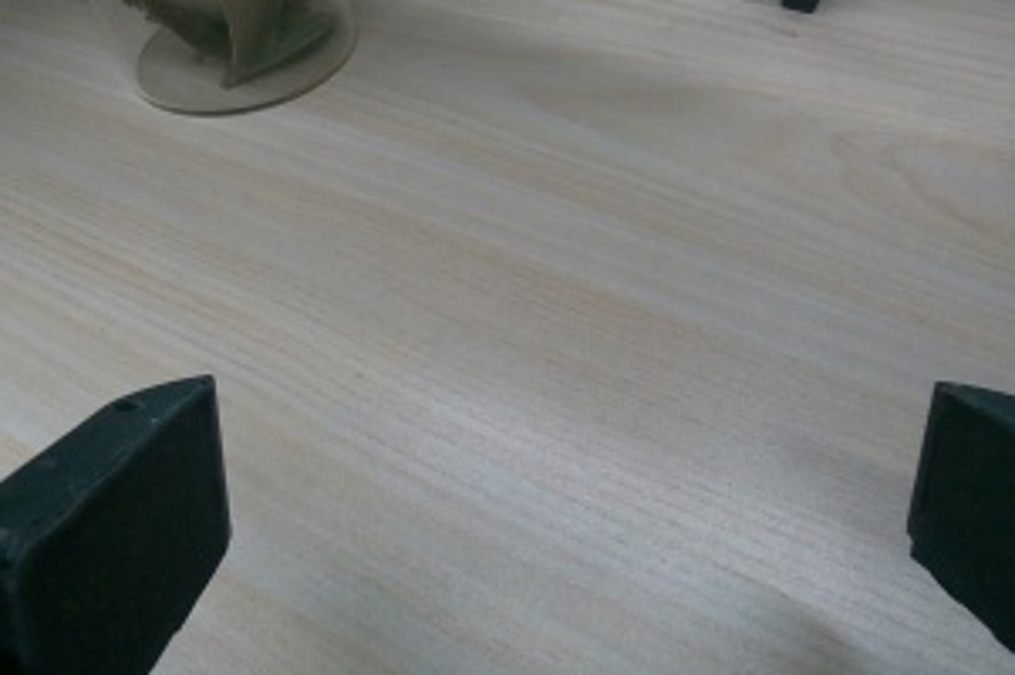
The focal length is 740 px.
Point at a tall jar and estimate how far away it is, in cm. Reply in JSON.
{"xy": [227, 21], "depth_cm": 18.2}
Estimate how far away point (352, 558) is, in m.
0.117
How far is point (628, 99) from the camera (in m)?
0.188
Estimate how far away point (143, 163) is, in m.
0.181
